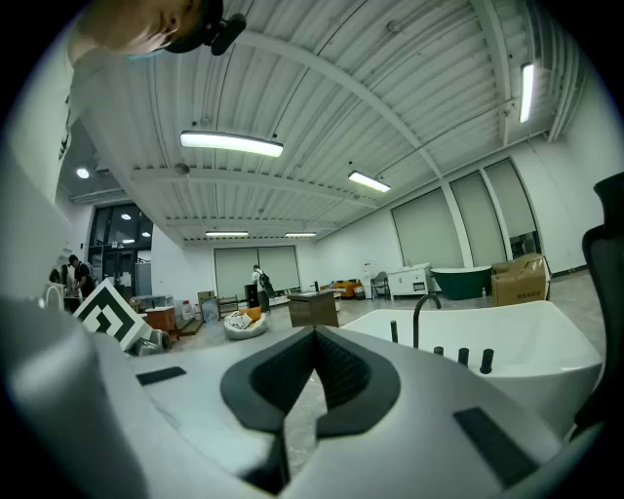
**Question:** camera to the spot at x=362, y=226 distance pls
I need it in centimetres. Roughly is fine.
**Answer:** 496 cm from the camera.

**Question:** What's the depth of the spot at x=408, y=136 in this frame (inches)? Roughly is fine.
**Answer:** It's roughly 65 in from the lens.

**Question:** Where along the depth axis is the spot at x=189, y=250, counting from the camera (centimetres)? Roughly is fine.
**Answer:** About 441 cm from the camera.

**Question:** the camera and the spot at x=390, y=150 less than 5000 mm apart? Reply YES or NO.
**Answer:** YES

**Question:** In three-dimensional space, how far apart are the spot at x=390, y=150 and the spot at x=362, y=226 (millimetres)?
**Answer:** ~2986 mm

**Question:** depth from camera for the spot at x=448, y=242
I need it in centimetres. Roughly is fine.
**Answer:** Roughly 280 cm.

